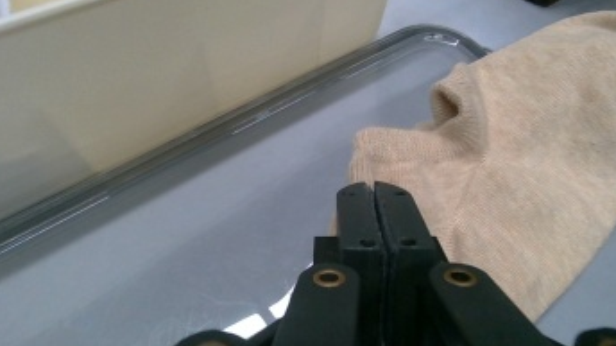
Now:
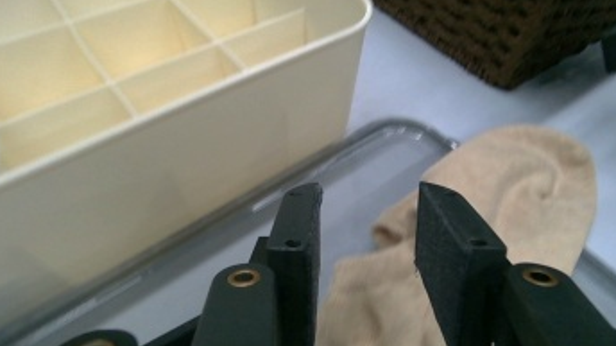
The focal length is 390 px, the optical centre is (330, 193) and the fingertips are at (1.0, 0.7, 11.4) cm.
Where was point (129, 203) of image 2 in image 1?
[157, 78]
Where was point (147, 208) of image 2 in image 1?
[175, 89]
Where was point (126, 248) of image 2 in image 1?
[150, 136]
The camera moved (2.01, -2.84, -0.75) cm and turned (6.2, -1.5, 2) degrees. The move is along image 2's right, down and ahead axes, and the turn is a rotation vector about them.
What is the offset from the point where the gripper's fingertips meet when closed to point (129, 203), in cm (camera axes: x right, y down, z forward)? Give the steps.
In image 1: (157, 78)
Lens distortion: small
Corrected for the turn = (157, 78) rotated by (-6.2, 1.5, -2) degrees = (170, 129)
Shift in y = 129 − 203 = -74 px
Pixels from centre = 129 − 193 = -64 px
Depth = (focal length × move down − pixels from centre × move ahead) / shift = (390 × (-2.84) − (-64) × (-0.75)) / (-74) = (-1107.6 − 48) / (-74) = -1155.6 / (-74) = 15.6 cm
Right of the camera = (x − centre x) × depth / focal length = (129 − 330) × 15.6 / 390 = -8.0 cm
Down from the camera = (y − centre y) × depth / focal length = (203 − 193) × 15.6 / 390 = 0.4 cm
From the fingertips = (right, down, depth) − fingertips = (-8.0, 0.4, 15.6) − (1.0, 0.7, 11.4) = (-9.0, -0.3, 4.2) cm
Would closing now pinch that exact spot? no
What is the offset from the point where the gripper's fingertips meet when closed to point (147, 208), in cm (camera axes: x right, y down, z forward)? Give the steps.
In image 1: (175, 89)
Lens distortion: small
Corrected for the turn = (175, 89) rotated by (-6.2, 1.5, -2) degrees = (187, 139)
Shift in y = 139 − 208 = -69 px
Pixels from centre = 139 − 193 = -54 px
Depth = (focal length × move down − pixels from centre × move ahead) / shift = (390 × (-2.84) − (-54) × (-0.75)) / (-69) = (-1107.6 − 40.5) / (-69) = -1148.1 / (-69) = 16.6 cm
Right of the camera = (x − centre x) × depth / focal length = (147 − 330) × 16.6 / 390 = -7.8 cm
Down from the camera = (y − centre y) × depth / focal length = (208 − 193) × 16.6 / 390 = 0.6 cm
From the fingertips = (right, down, depth) − fingertips = (-7.8, 0.6, 16.6) − (1.0, 0.7, 11.4) = (-8.8, -0.1, 5.2) cm
Would closing now pinch that exact spot? no
